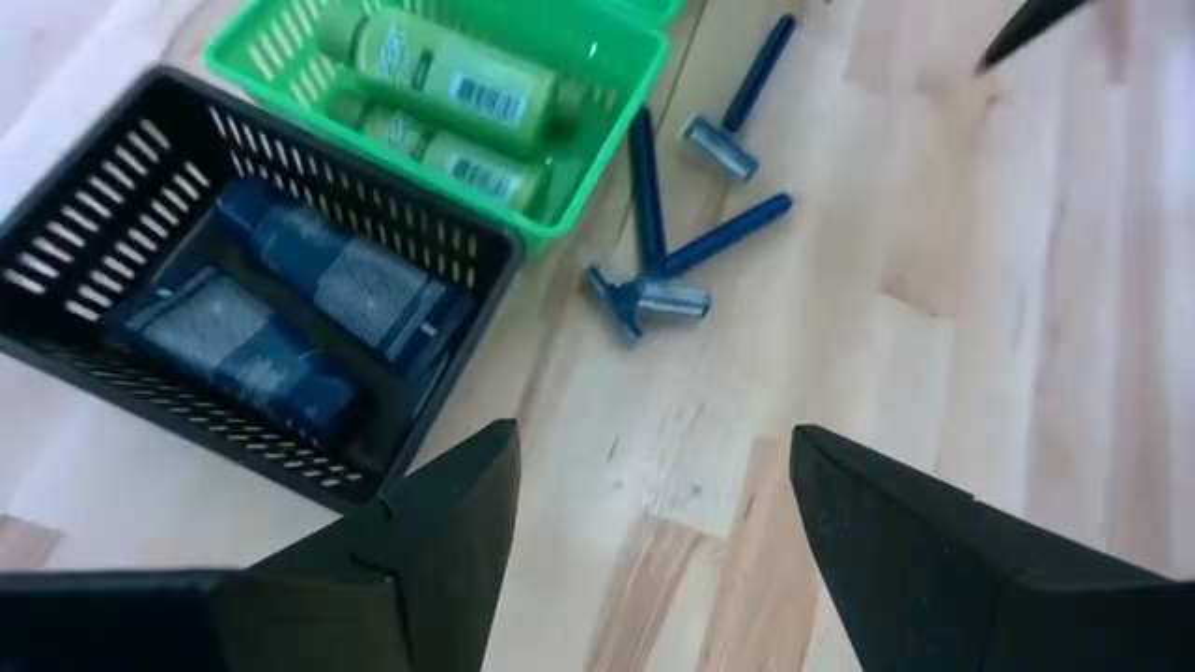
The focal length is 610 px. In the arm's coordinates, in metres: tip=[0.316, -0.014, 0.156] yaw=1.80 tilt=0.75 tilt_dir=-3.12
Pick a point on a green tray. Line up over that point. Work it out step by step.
Green tray: at (542, 159)
Going straight down, the gripper lands at: (560, 521)
Offset right in the picture ≈ -0.016 m
Offset up in the picture ≈ 0.155 m
Picture right, in the arm's axes = (cos(yaw), sin(yaw)) = (cos(1.80), sin(1.80)) = (-0.227, 0.974)
Picture up, in the arm's axes = (-sin(yaw), cos(yaw)) = (-0.974, -0.227)
Move = offset right · picture right + offset up · picture up = -0.016 · (-0.227, 0.974) + 0.155 · (-0.974, -0.227) = (-0.147, -0.051) m
New position = tip + move = (0.316, -0.014) + (-0.147, -0.051) = (0.169, -0.065) m
Distance to move = √((-0.147)² + (-0.051)²) = 0.156 m
Lined up before moving (within 0.02 m)? 0.156 ≥ 0.02, so no
